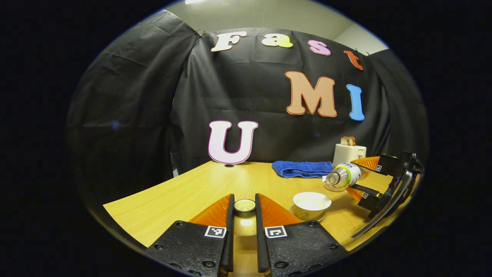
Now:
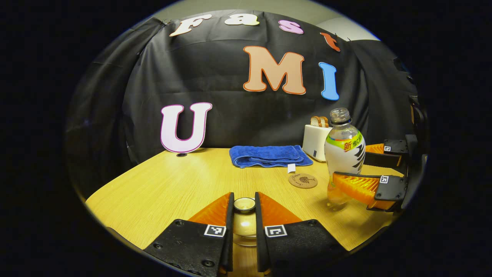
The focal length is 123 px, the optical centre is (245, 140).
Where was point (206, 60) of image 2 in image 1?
[251, 82]
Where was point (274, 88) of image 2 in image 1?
[311, 112]
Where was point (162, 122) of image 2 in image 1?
[209, 135]
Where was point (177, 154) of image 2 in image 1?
[225, 165]
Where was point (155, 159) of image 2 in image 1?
[203, 168]
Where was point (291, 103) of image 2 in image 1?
[325, 124]
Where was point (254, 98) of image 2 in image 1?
[294, 120]
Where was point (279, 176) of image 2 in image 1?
[315, 185]
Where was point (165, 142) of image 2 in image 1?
[212, 153]
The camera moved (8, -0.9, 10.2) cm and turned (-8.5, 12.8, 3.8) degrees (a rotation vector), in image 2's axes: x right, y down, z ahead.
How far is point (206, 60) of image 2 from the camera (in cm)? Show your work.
Same point in image 1: (251, 82)
Lens distortion: too large to triangulate
Depth by eye ≈ 52.5 cm
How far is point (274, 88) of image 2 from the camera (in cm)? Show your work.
Same point in image 1: (311, 112)
Lens distortion: too large to triangulate
Depth by eye ≈ 56.8 cm
